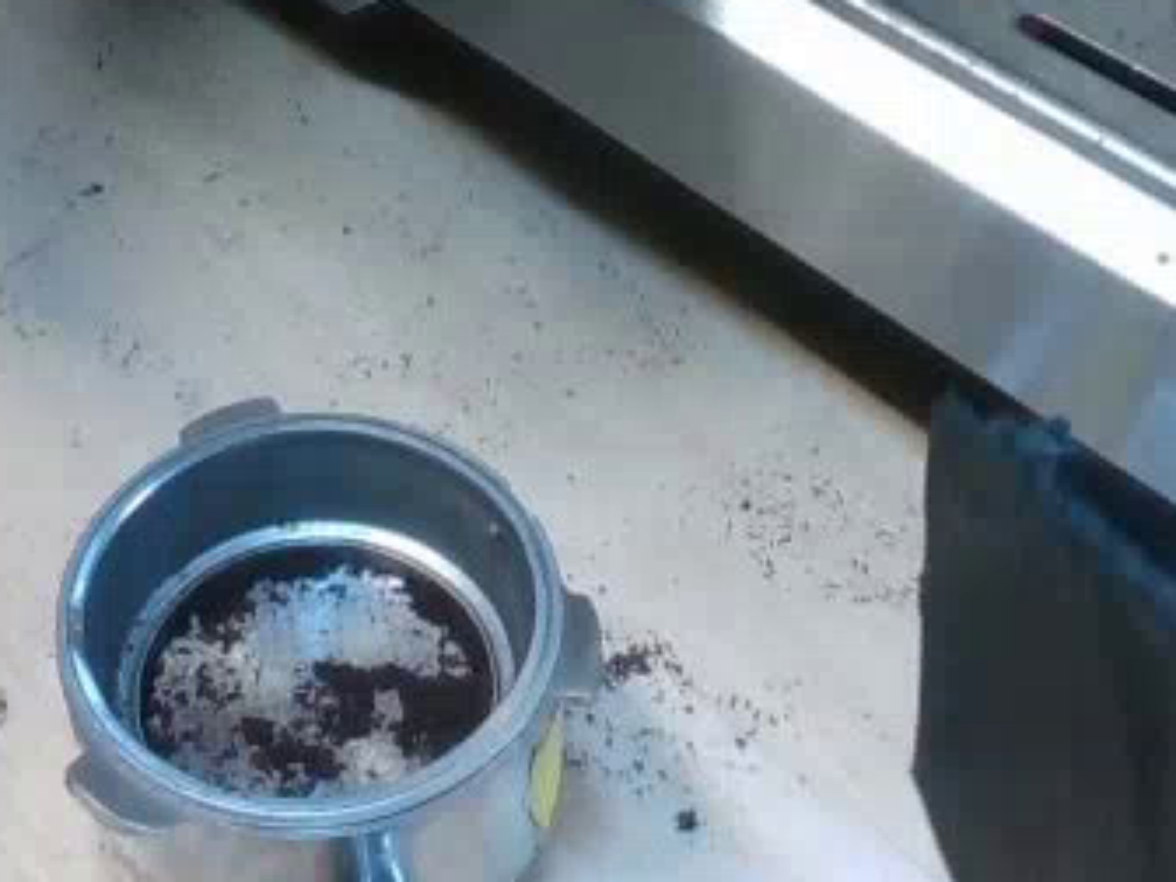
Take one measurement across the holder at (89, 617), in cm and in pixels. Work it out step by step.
Physical size ≈ 5.7 cm
Edges: (61, 670), (568, 670)
Size in pixels = 568 - 61 = 507 px
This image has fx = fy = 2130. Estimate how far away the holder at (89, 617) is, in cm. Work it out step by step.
Depth = focal length × physical size / size in pixels = 2130 × 5.7 / 507 = 23.9 cm
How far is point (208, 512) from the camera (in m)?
0.26
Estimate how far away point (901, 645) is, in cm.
29.2
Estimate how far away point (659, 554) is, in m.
0.30
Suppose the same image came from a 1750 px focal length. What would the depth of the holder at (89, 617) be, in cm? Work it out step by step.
Depth = focal length × physical size / size in pixels = 1750 × 5.7 / 507 = 19.7 cm
